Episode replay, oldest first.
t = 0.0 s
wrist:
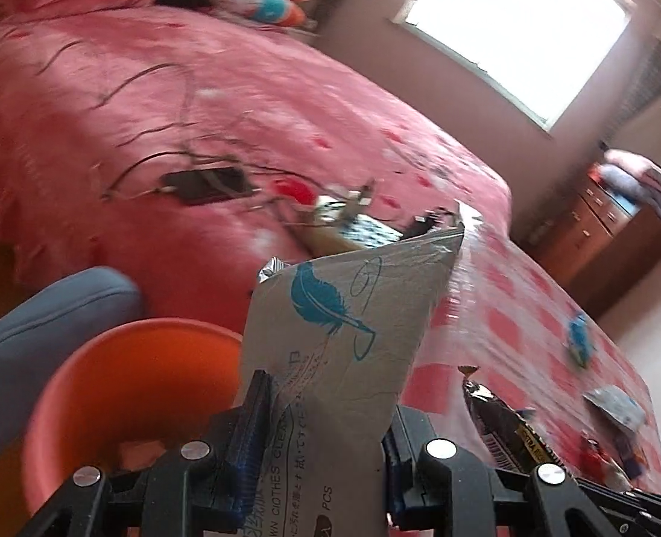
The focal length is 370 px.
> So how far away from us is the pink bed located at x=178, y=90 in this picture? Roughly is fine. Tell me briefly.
It's about 26 inches away.
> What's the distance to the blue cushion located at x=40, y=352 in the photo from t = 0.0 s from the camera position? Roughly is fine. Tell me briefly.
9 inches, roughly.
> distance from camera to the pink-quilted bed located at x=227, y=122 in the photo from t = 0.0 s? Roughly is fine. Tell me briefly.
Close to 26 inches.
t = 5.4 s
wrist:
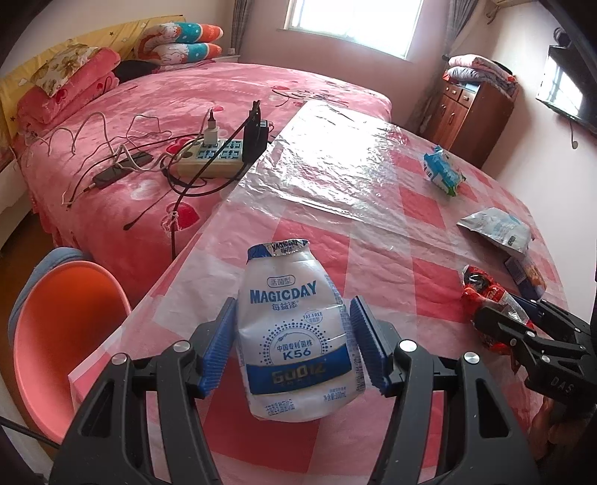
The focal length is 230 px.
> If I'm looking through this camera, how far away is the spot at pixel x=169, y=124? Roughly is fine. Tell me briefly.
20 inches or so.
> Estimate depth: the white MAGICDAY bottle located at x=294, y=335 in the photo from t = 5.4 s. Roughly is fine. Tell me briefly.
Roughly 4 inches.
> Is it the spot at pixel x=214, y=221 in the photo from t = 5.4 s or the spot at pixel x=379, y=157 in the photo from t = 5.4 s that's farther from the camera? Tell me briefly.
The spot at pixel x=379, y=157 in the photo from t = 5.4 s, I'd say.
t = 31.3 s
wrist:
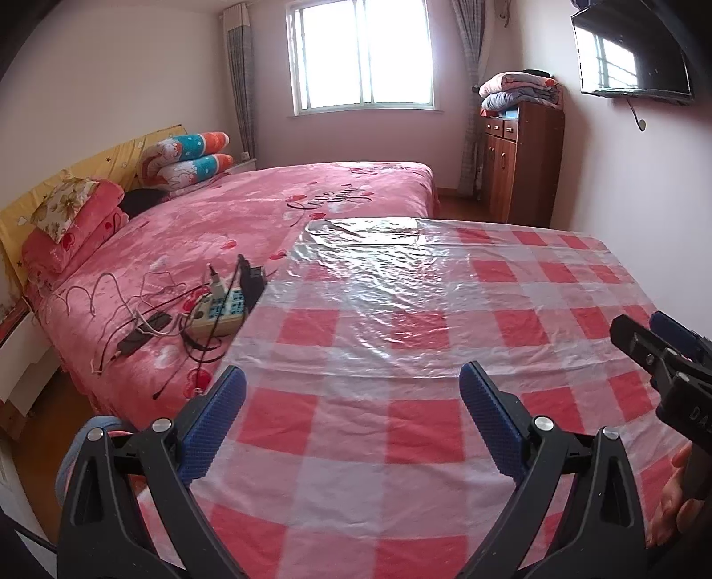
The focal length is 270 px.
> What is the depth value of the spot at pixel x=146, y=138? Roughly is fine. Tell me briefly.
It's about 59 inches away.
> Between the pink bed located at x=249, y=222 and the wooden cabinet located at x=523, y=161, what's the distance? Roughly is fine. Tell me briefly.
Looks like 57 inches.
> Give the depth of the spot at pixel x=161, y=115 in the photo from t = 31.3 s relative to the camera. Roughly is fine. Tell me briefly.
I'd say 63 inches.
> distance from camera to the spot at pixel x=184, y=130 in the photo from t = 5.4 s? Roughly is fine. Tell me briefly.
I'd say 19 inches.
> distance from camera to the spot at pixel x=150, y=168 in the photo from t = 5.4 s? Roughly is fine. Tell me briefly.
The spot at pixel x=150, y=168 in the photo from t = 5.4 s sits about 14 inches away.
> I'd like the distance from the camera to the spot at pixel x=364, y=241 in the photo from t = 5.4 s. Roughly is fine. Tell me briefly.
Roughly 7 inches from the viewpoint.
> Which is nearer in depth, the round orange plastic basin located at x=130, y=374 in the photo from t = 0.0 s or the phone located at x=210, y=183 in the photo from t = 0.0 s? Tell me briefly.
That's the round orange plastic basin.
